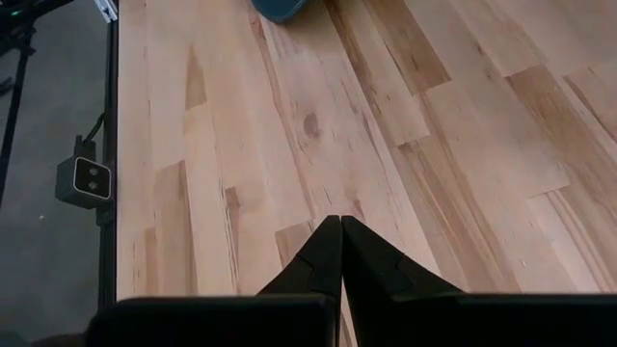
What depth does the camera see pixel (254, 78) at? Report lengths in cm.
Approximately 38.8cm.

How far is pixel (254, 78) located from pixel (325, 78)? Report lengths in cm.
I'd say 9.3cm.

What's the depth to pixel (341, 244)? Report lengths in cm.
Looks like 8.1cm.

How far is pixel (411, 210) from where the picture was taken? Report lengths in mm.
Its depth is about 283mm.

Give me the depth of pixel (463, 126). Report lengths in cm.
Approximately 29.9cm.

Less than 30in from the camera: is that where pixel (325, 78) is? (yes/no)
yes

